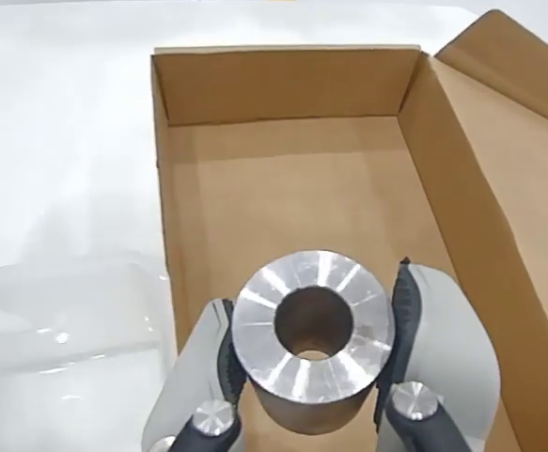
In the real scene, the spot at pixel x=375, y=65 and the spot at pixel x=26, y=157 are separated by 286 mm, point to point.
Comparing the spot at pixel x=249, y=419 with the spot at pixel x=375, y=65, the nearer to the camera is the spot at pixel x=249, y=419.
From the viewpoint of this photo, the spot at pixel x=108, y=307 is 247 mm away.
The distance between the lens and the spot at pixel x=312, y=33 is 491 mm.
